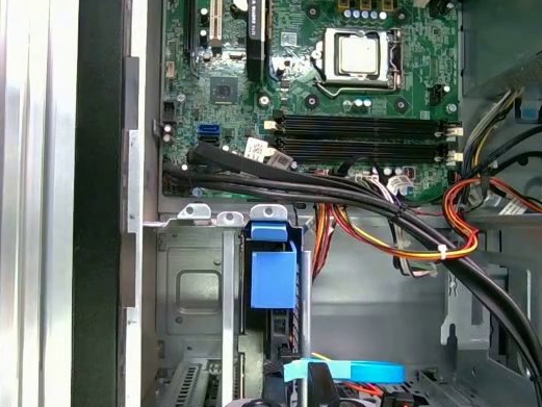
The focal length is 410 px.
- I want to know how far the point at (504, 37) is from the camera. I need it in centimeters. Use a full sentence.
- The point at (504, 37) sits 30.5 cm from the camera.
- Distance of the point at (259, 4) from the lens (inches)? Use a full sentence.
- The z-distance from the camera to the point at (259, 4) is 10.7 in.
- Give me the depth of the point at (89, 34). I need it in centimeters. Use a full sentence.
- The distance between the lens and the point at (89, 34) is 17.4 cm.
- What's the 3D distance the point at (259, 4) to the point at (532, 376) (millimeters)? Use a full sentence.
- Taking depth into account, the point at (259, 4) and the point at (532, 376) are 276 mm apart.
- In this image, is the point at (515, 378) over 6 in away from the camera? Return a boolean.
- true
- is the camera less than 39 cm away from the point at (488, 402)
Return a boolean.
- true
